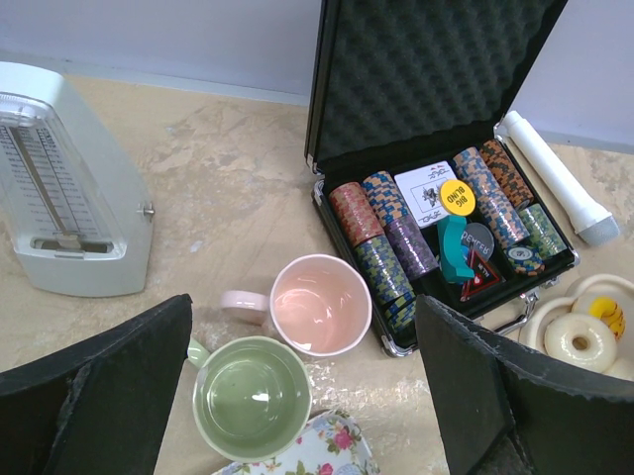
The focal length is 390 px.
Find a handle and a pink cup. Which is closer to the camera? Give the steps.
Handle: at (234, 299), depth ≈ 31.3 cm
Pink cup: at (318, 306), depth ≈ 40.3 cm
Compare the depths: 31.3 < 40.3
Answer: handle
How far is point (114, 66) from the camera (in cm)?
47.6
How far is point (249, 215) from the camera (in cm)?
43.0
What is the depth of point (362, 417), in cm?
37.8
